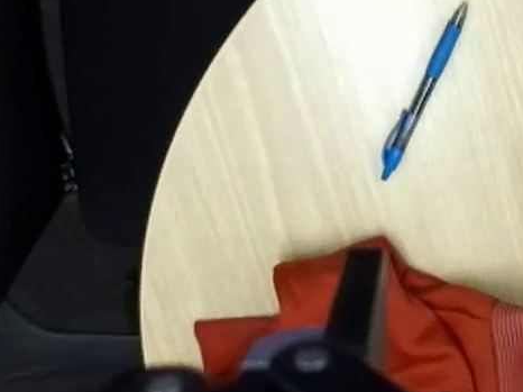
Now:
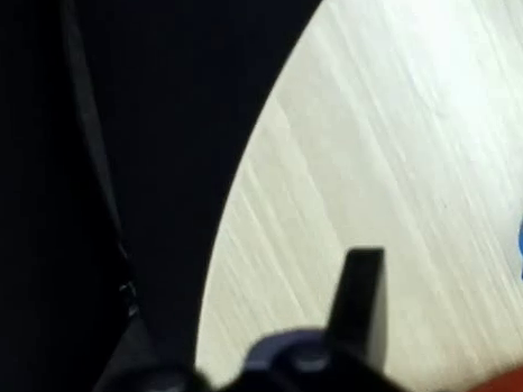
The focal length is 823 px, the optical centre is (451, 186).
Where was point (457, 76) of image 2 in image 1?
[354, 43]
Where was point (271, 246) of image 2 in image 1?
[216, 137]
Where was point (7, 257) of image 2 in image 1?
out of view
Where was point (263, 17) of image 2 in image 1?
out of view
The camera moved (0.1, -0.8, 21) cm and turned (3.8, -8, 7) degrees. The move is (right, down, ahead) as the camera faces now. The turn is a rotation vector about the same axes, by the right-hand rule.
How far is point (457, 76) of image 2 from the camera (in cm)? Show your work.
Match in image 1: (354, 43)
Lens distortion: small
With the camera's turn undone = (354, 43) rotated by (-3.8, 8, -7) degrees = (456, 105)
Disparity in y = 105 - 76 = 29 px
Pixels from centre = 105 - 186 = -81 px
Depth = (focal length * move down - pixels from centre * move ahead) / disparity = (823 * (-0.8) - (-81) * 21) / 29 = (-658.4 - (-1701)) / 29 = 1042.6 / 29 = 36.0 cm
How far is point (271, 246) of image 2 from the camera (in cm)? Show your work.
Match in image 1: (216, 137)
Lens distortion: small
With the camera's turn undone = (216, 137) rotated by (-3.8, 8, -7) degrees = (335, 213)
Disparity in x = 335 - 271 = 64 px
Pixels from centre = 335 - 451 = -116 px
Depth = (focal length * move right - pixels from centre * move ahead) / disparity = (823 * 0.1 - (-116) * 21) / 64 = (82.3 - (-2436)) / 64 = 2518.3 / 64 = 39.3 cm
